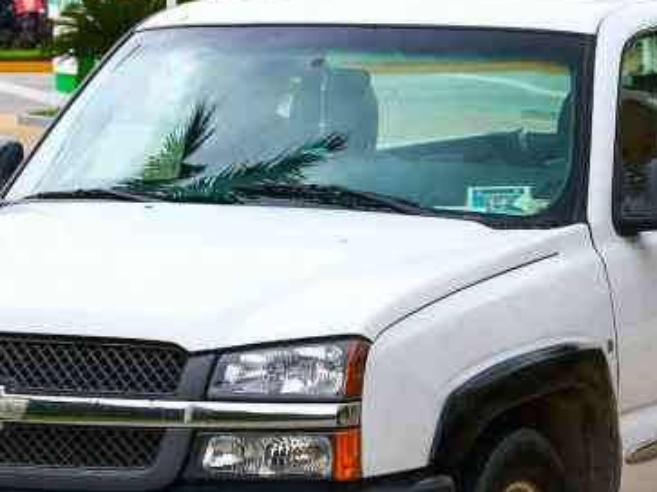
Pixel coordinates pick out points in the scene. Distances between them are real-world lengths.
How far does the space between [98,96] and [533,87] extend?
4.37ft

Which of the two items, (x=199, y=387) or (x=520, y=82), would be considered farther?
(x=520, y=82)

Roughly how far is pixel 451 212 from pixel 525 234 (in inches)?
9.7

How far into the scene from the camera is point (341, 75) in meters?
7.41

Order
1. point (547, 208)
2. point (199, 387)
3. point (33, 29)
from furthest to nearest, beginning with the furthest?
1. point (33, 29)
2. point (547, 208)
3. point (199, 387)

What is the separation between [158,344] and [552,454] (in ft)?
3.82

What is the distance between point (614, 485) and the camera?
694 cm

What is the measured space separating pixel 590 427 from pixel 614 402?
0.09 metres

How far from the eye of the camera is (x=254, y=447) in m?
5.90

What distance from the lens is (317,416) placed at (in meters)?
5.85

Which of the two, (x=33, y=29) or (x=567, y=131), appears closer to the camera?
(x=567, y=131)

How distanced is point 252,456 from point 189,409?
18cm

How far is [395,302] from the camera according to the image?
237 inches

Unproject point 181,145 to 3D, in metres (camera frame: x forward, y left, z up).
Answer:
(7.38, 0.41, 0.28)

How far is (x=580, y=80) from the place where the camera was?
729cm

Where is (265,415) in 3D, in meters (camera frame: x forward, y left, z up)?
(5.85, 0.14, -0.37)

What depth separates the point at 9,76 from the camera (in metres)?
55.6

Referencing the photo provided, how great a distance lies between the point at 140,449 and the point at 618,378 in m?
1.51

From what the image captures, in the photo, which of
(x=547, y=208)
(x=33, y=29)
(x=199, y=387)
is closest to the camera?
(x=199, y=387)

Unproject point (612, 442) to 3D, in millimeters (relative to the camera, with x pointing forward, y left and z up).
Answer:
(6868, -731, -505)

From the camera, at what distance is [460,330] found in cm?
619

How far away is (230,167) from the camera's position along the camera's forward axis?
284 inches
